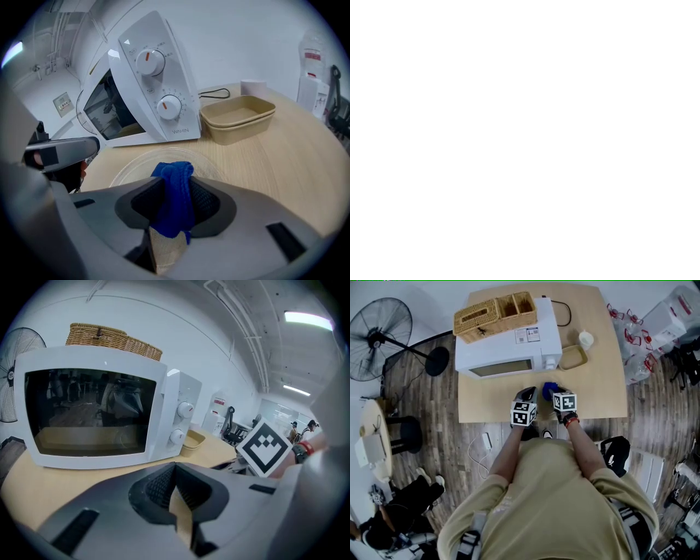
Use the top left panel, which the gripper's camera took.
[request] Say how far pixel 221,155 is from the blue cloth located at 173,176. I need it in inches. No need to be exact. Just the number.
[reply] 4
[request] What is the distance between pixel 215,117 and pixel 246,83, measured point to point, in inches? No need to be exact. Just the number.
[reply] 5
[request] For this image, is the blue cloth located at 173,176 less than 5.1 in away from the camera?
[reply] Yes.
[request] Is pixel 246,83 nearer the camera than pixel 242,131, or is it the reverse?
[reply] pixel 242,131
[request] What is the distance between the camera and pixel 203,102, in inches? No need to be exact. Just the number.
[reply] 15
